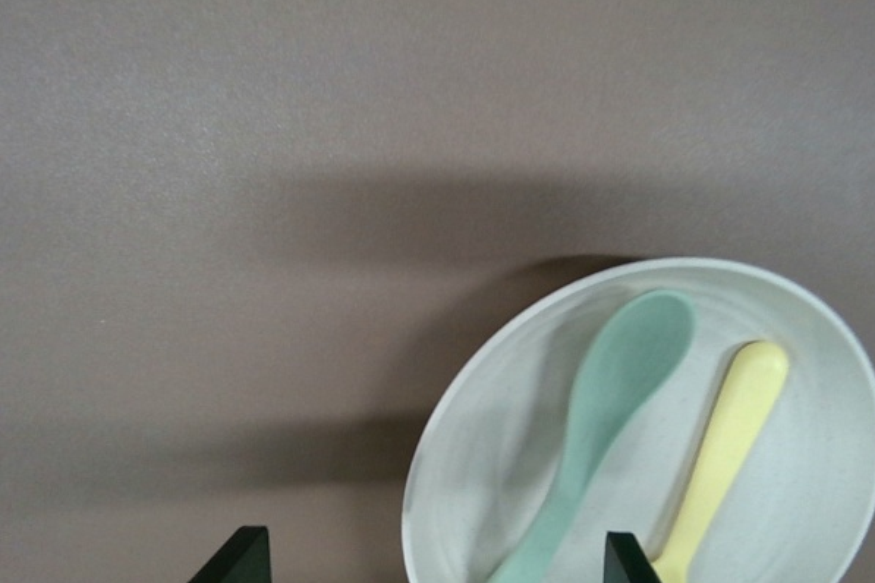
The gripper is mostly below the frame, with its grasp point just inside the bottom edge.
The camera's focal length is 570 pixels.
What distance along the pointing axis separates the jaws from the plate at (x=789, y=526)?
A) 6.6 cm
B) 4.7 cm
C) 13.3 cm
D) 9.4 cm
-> D
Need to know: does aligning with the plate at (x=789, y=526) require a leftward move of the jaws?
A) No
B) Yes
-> A
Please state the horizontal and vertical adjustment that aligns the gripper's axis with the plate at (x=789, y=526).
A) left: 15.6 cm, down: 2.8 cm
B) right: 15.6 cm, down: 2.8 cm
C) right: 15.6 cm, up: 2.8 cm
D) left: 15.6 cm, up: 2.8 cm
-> B
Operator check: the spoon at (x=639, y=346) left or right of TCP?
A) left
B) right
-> B
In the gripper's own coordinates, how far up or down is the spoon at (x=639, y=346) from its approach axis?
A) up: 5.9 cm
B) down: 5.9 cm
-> A
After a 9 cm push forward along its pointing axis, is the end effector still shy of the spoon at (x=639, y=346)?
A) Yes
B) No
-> B
